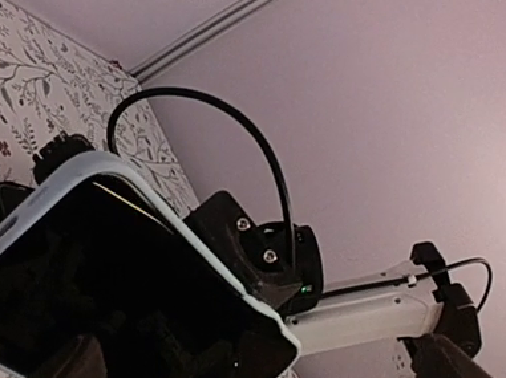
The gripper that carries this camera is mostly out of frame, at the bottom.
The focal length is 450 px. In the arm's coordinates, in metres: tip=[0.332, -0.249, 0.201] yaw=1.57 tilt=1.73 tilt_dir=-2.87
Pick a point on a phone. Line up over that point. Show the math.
Phone: pixel (106, 267)
Spot straight below the gripper: below the picture
Gap right in the picture ≈ -0.031 m
Gap up in the picture ≈ 0.030 m
Picture right, in the arm's axes = (cos(yaw), sin(yaw)) = (cos(1.57), sin(1.57)) = (0.001, 1.000)
Picture up, in the arm's axes = (-sin(yaw), cos(yaw)) = (-1.000, 0.001)
Move = gap right · picture right + gap up · picture up = -0.031 · (0.001, 1.000) + 0.030 · (-1.000, 0.001) = (-0.030, -0.031) m
New position = tip + move = (0.332, -0.249) + (-0.030, -0.031) = (0.302, -0.280) m
Distance to move = √((-0.030)² + (-0.031)²) = 0.043 m
Lined up already (within 0.02 m)? 0.043 ≥ 0.02, so no
